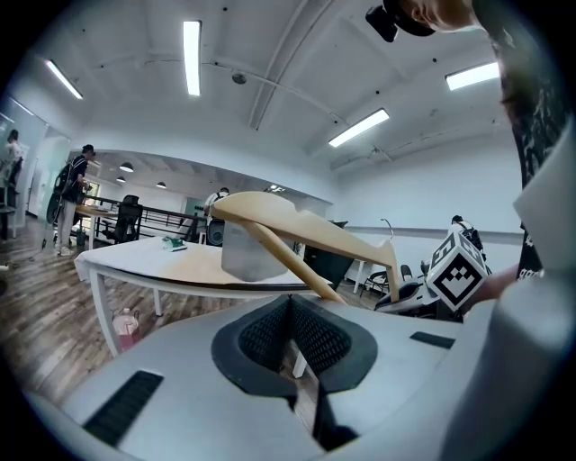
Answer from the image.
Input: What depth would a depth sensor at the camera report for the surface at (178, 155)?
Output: Maybe 2.55 m.
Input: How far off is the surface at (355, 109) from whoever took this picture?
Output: I'd say 2.07 m.
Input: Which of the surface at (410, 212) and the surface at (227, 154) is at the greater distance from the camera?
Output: The surface at (227, 154).
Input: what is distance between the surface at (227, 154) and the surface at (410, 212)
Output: approx 4.55 m
